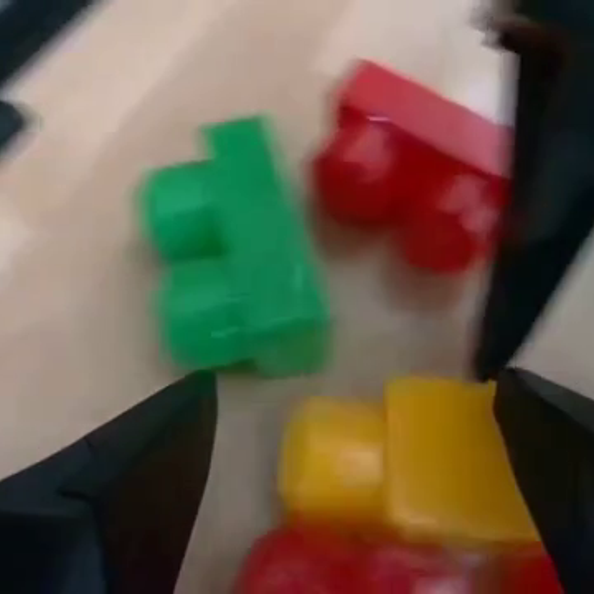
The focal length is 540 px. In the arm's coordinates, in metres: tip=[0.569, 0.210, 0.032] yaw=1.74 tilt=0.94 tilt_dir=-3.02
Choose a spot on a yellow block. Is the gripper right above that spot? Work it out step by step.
Yellow block: at (390, 454)
Going straight down, the gripper lands at: (356, 399)
Offset right in the picture ≈ 0.006 m
Offset up in the picture ≈ -0.012 m
Picture right, in the arm's axes = (cos(yaw), sin(yaw)) = (cos(1.74), sin(1.74)) = (-0.168, 0.986)
Picture up, in the arm's axes = (-sin(yaw), cos(yaw)) = (-0.986, -0.168)
Move = offset right * picture right + offset up * picture up = 0.006 * (-0.168, 0.986) + (-0.012) * (-0.986, -0.168) = (0.011, 0.008) m
Target = tip + move = (0.569, 0.210) + (0.011, 0.008) = (0.580, 0.218) m
Distance to move = sqrt(0.011^2 + 0.008^2) = 0.014 m
Lined up (within 0.02 m)? 0.014 < 0.02, so yes
